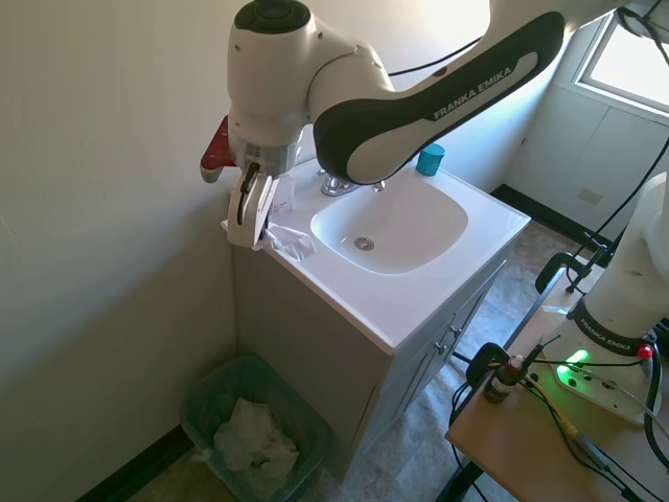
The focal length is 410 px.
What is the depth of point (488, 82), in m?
0.39
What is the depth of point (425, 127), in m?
0.40
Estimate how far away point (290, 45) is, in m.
0.39
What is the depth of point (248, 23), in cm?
39.3
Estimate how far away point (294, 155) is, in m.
0.51
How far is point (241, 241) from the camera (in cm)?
52.3
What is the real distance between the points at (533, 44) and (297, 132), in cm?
25.6
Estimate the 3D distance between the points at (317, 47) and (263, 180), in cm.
16.7
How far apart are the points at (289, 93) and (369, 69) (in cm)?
9.0
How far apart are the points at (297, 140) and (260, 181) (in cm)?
6.7
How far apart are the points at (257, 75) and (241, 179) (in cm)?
13.7
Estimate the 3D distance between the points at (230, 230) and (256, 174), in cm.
7.8
